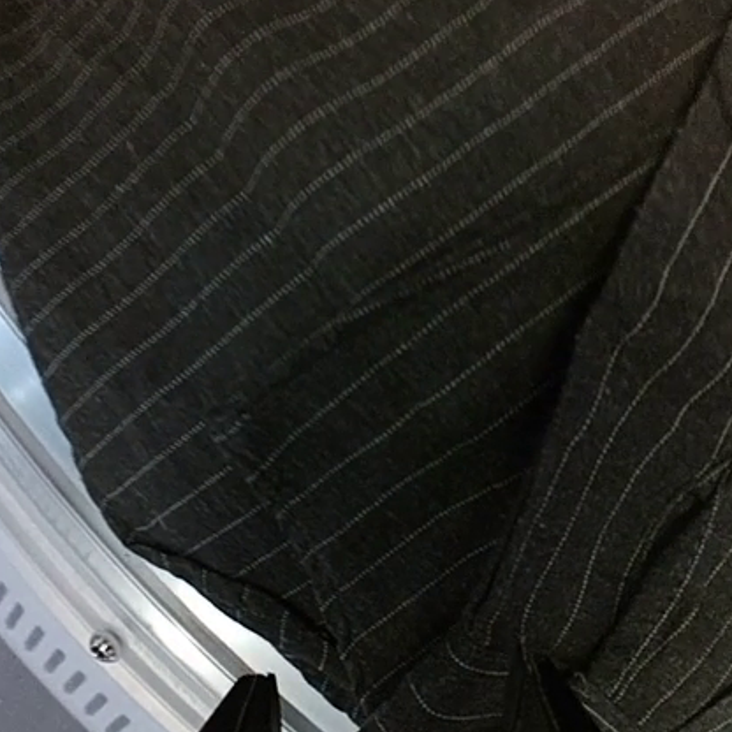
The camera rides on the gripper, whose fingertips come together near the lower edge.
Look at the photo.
How far ahead, along the approach direction, is the pinstriped cloth at x=477, y=315 from the gripper fingers? Report lengths in cm.
5.1 centimetres
From the wrist camera view, is the pinstriped cloth at x=477, y=315 on the gripper's left side?
No
